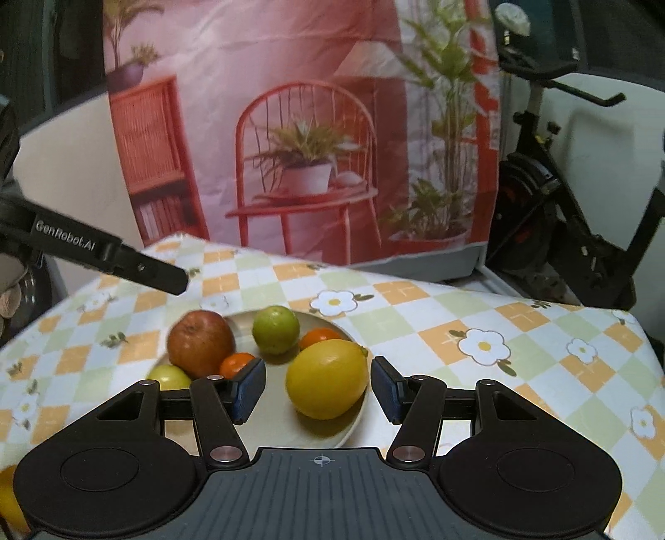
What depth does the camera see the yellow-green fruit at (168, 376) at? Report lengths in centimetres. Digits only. 21.8
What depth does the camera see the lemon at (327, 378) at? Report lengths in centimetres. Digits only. 20.2
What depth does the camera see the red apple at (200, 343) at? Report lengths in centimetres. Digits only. 24.6
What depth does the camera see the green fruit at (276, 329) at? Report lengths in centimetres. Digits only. 27.4
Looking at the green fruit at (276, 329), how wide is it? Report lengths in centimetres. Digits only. 4.4
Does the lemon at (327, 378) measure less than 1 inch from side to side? nope
